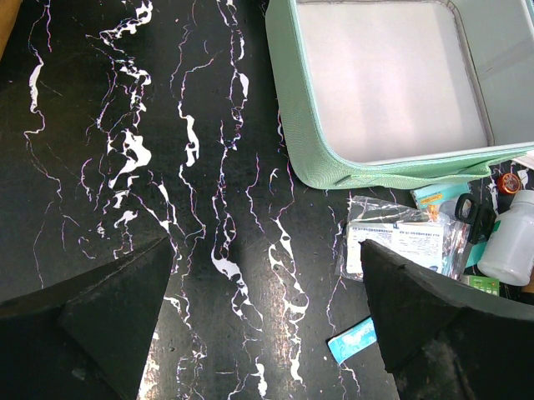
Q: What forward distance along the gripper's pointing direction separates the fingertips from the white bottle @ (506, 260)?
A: Roughly 8.3 centimeters.
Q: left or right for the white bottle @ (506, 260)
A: Right!
